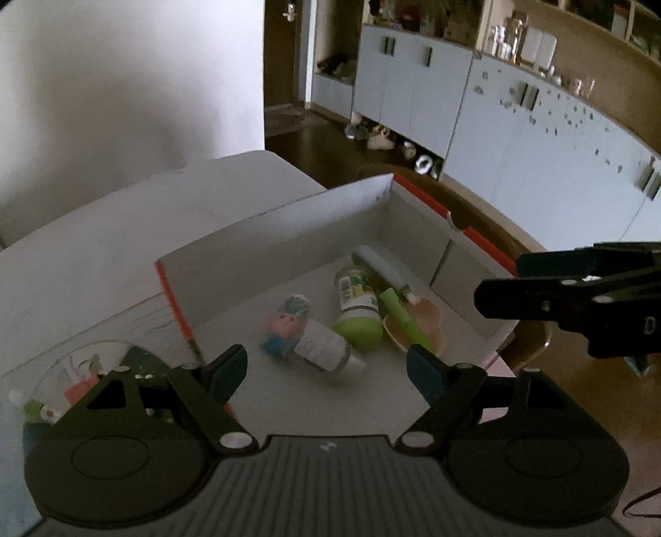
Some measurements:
Question: What depth does the camera see the figurine-topped jar near x=308, y=336 at? Tell me briefly.
Answer: Estimated at 0.247 metres.

Question: distance from camera to the shallow dish near x=429, y=317? Tell me briefly.
Answer: Close to 0.298 metres.

Question: Estimate depth: point x=311, y=333. Tell me briefly.
Answer: It's 0.248 metres away.

Question: Can you tell how far point x=270, y=159 is from the camera? Tell me briefly.
Answer: I'd say 0.530 metres.

